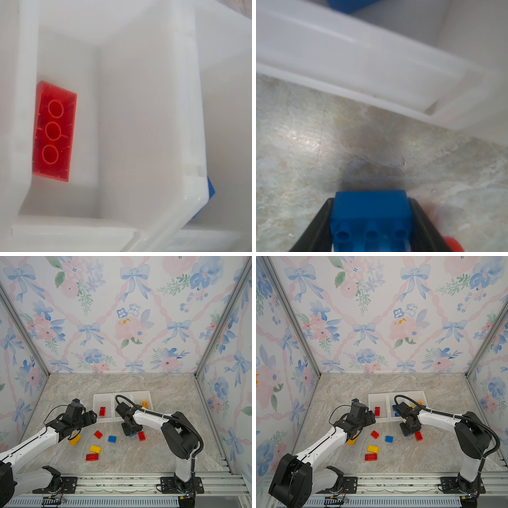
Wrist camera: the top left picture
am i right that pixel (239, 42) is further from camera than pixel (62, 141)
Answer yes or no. Yes
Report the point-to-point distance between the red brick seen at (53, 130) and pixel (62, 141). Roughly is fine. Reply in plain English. Roughly 1 cm.
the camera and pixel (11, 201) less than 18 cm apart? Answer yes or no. Yes
